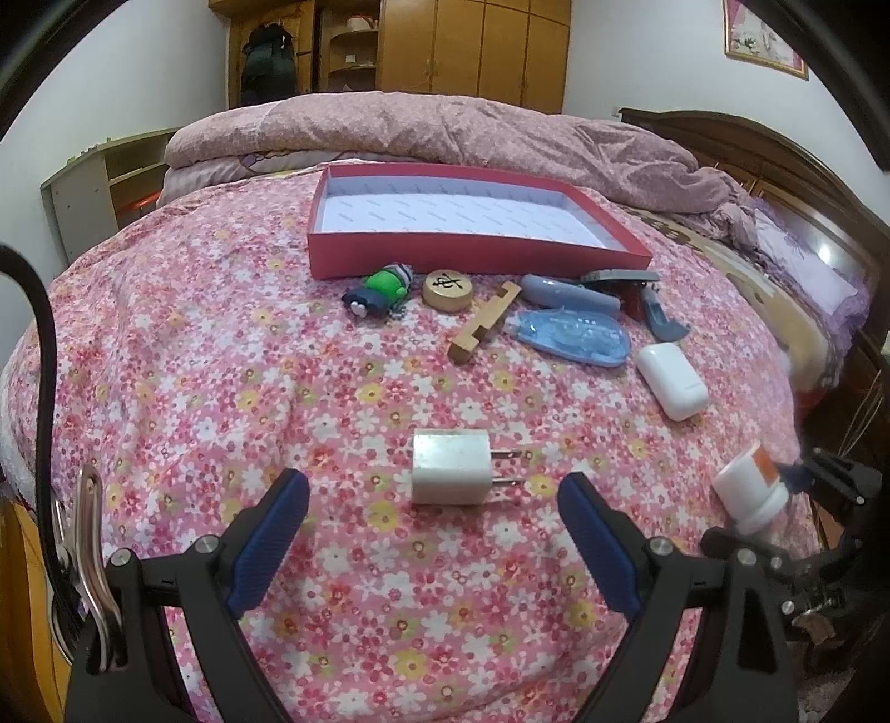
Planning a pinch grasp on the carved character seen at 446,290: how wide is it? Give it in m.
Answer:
0.031 meters
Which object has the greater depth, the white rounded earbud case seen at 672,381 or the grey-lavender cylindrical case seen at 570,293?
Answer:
the grey-lavender cylindrical case
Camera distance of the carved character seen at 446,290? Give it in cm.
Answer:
19.7 centimeters
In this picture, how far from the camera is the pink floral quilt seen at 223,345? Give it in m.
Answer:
0.169 meters
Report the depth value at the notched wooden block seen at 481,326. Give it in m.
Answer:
0.182 meters
